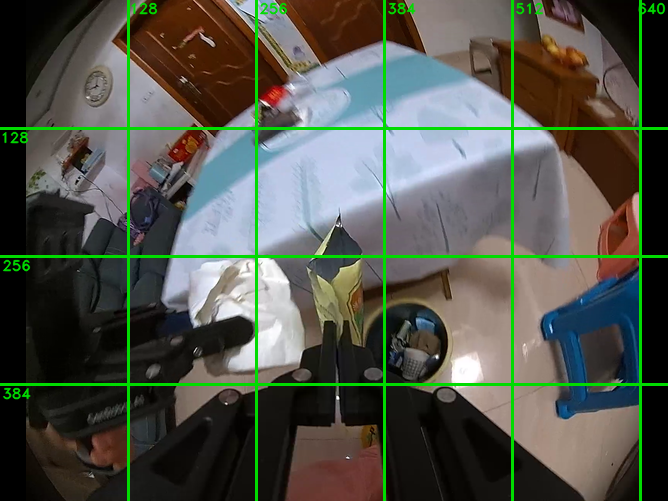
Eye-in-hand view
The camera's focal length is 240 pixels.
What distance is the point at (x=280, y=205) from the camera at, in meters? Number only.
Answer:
0.293
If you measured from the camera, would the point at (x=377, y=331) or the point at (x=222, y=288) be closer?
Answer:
point at (x=222, y=288)
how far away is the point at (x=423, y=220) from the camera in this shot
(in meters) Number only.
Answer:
0.250
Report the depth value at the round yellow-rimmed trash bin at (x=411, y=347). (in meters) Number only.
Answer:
0.684
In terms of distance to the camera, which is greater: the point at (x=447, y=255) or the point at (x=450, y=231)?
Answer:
point at (x=447, y=255)
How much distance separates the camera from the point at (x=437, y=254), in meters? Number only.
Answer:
0.315
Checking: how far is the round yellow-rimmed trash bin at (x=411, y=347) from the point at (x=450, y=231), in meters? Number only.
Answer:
0.517
